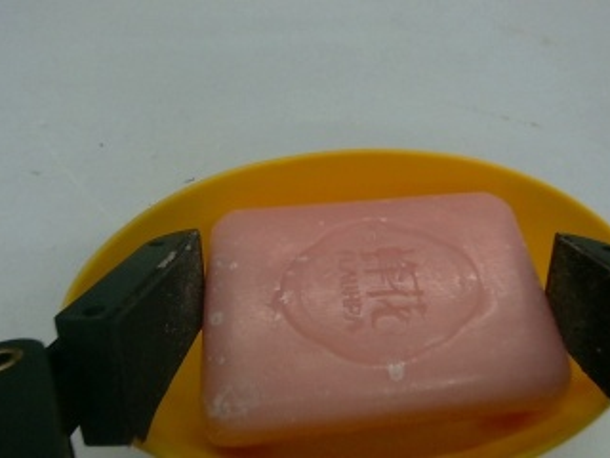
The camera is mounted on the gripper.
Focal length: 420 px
How far away does the orange dish at (330, 176) sit from the point where this was shot in m?

I'd say 0.112 m.

Give me the direct distance from the surface at (98, 94) to the orange dish at (330, 176). Give it in m.

Roughly 0.142 m in a straight line.

What's the camera depth reading for the surface at (98, 94) in m?

Roughly 0.198 m from the viewpoint.

Give me the depth of the surface at (96, 189). Give it in m.

The camera is 0.170 m from the surface at (96, 189).

From the camera, how far is the surface at (567, 73) in m?

Its depth is about 0.208 m.

Depth reading at the surface at (81, 128) in m?

The camera is 0.187 m from the surface at (81, 128).

